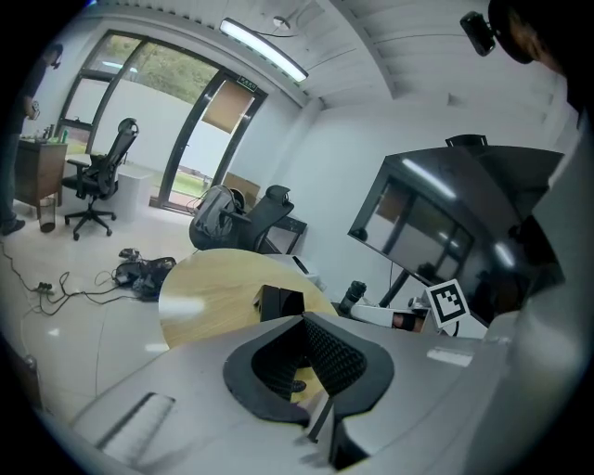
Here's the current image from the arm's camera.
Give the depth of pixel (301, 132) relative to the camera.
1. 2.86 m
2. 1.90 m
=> 2
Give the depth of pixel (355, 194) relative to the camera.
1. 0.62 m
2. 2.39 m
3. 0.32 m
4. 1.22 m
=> 4
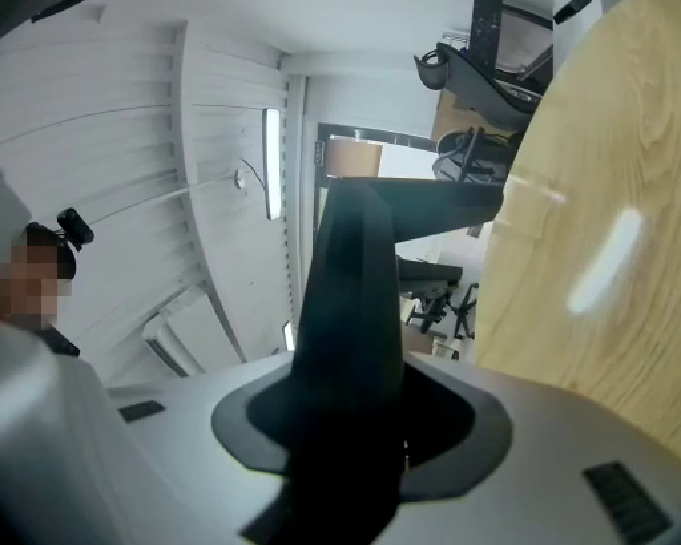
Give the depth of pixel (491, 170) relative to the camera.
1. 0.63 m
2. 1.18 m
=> 1
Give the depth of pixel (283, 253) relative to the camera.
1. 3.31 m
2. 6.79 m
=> 1
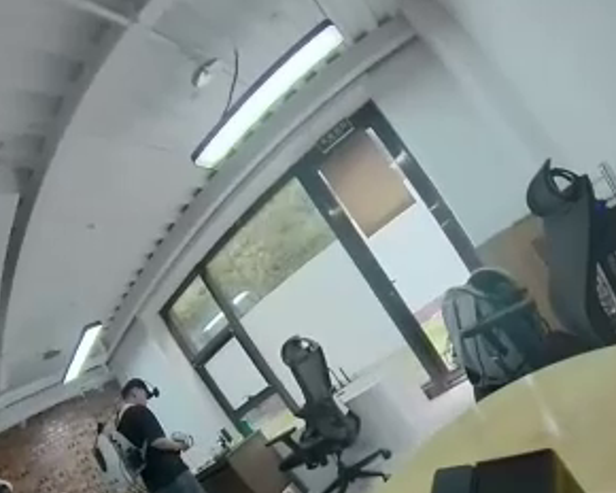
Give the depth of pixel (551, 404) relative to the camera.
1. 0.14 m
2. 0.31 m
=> 2
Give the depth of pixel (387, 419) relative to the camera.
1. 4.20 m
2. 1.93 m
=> 2
